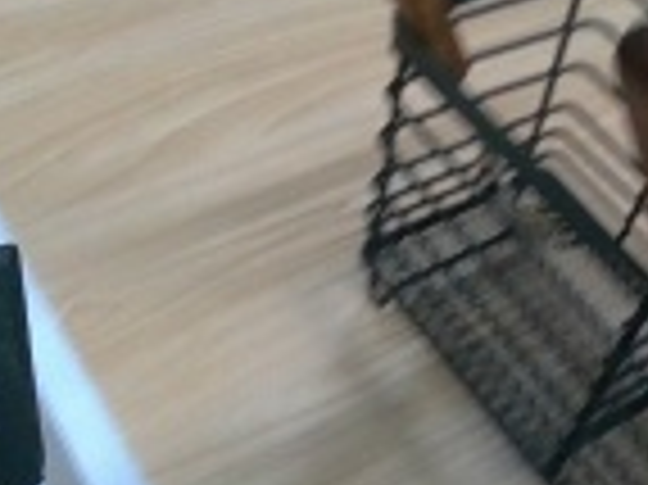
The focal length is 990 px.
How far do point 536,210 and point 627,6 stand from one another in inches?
6.09

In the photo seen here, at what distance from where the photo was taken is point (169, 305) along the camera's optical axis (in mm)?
333

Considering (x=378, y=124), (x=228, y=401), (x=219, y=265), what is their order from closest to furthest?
(x=228, y=401), (x=219, y=265), (x=378, y=124)

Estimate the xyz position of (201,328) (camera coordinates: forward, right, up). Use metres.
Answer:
(0.328, -0.039, -0.028)

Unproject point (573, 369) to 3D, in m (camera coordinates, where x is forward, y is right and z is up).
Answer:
(0.321, 0.083, -0.042)

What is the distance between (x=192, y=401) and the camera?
1.016ft

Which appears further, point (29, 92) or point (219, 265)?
point (29, 92)

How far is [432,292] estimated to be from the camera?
0.34 meters

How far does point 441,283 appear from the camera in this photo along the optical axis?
1.125 ft

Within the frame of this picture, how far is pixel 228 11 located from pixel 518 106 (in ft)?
0.44

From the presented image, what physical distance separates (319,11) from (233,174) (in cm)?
10.7

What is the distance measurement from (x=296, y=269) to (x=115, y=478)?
95 mm

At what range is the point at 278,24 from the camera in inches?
17.03

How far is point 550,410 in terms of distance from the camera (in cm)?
31.2

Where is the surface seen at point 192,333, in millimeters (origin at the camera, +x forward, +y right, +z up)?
(326, -42, -30)

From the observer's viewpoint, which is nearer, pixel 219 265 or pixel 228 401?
pixel 228 401

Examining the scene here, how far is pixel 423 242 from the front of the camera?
13.83 inches

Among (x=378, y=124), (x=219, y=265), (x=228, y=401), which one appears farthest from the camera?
(x=378, y=124)

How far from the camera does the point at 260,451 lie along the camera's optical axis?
0.984 feet

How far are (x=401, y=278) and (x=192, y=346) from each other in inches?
2.96

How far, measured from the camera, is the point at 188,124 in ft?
1.28

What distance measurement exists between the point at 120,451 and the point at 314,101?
16.8 centimetres
